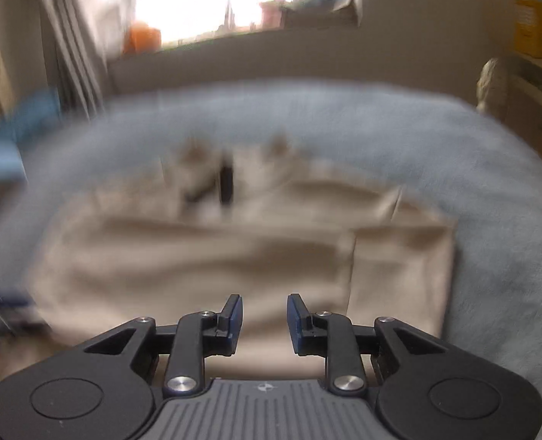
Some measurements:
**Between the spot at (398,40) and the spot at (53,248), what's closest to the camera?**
The spot at (53,248).

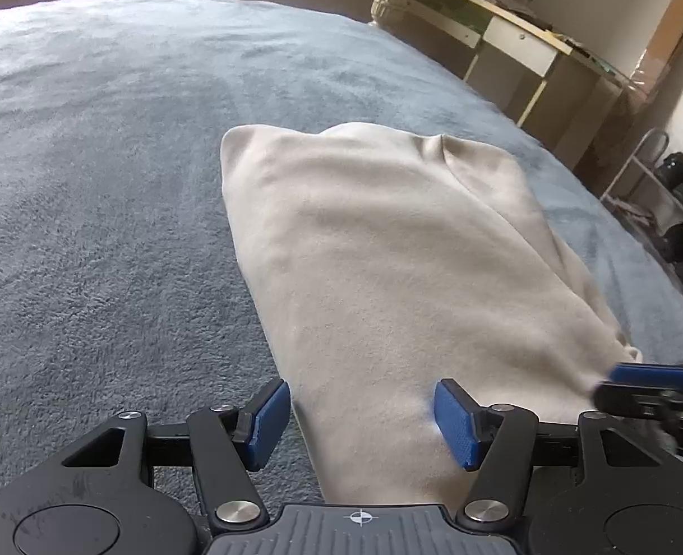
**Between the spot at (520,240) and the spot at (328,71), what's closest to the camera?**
The spot at (520,240).

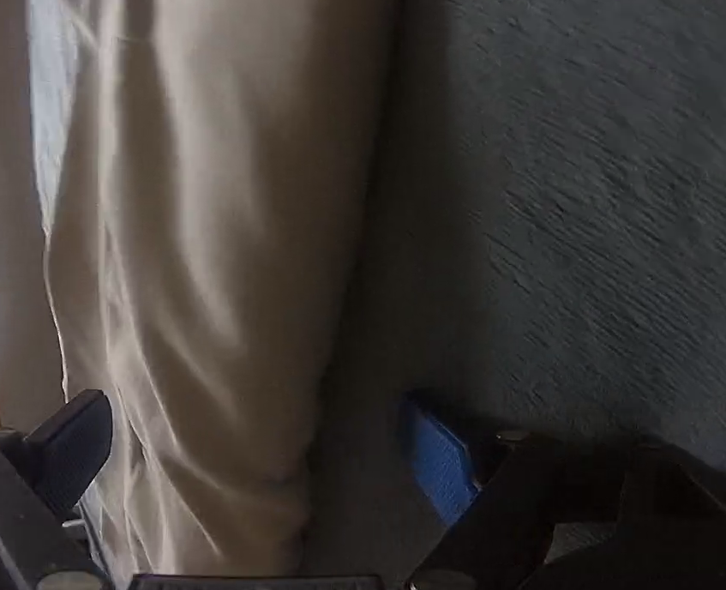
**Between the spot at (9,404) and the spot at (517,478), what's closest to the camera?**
The spot at (517,478).

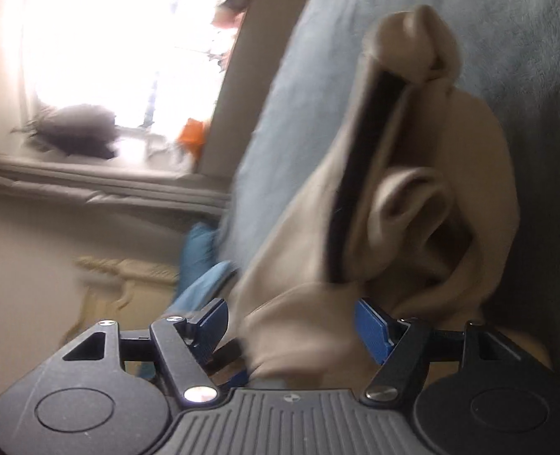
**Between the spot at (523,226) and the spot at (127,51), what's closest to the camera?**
The spot at (523,226).

